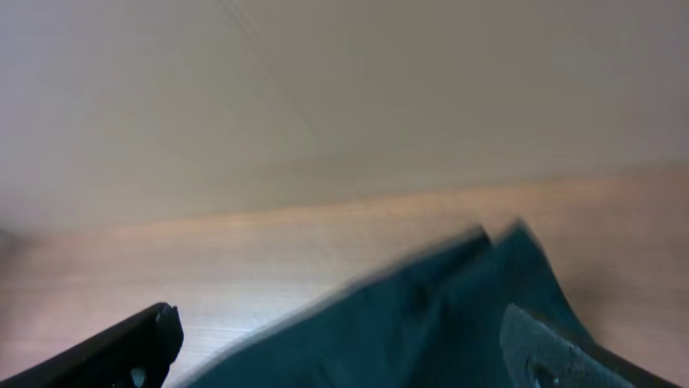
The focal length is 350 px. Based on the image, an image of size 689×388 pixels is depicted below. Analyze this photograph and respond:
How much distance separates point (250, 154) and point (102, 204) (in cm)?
30.6

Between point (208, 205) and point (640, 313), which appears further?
point (208, 205)

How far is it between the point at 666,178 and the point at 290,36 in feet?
0.944

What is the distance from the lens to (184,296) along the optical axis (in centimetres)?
39.2

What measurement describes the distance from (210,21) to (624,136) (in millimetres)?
295

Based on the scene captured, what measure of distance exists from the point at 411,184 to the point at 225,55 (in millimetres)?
193

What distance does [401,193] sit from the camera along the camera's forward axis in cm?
34.6

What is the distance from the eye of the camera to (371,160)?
312mm

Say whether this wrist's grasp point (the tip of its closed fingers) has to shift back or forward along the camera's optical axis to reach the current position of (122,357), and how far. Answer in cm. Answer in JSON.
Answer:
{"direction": "back", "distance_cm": 2.4}

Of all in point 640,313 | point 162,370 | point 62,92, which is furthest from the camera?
point 62,92

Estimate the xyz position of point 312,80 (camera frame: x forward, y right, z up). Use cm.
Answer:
(25.2, -2.1, 8.1)

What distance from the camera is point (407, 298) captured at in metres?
0.278

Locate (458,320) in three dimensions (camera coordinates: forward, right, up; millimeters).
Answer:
(253, 85, -93)

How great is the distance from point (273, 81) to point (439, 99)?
4.78 inches

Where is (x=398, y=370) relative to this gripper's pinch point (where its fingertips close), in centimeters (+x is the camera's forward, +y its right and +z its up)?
(15.6, 4.2, -9.3)

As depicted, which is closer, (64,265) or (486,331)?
(486,331)

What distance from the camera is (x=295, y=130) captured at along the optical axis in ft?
0.981

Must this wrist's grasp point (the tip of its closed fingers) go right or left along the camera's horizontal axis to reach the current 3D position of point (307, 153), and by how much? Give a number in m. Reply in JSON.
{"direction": "left", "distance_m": 0.031}

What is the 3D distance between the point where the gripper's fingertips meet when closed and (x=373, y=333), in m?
0.197

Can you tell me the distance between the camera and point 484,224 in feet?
0.958

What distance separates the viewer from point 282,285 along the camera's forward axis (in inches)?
13.54

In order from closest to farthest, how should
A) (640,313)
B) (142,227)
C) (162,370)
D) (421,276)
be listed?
(162,370) → (640,313) → (421,276) → (142,227)

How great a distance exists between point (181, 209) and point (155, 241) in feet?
0.221

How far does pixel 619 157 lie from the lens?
10.20 inches

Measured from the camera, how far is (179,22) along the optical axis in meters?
0.232

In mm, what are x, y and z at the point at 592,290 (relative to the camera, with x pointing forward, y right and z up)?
(231, 168, -65)

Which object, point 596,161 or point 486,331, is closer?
point 486,331
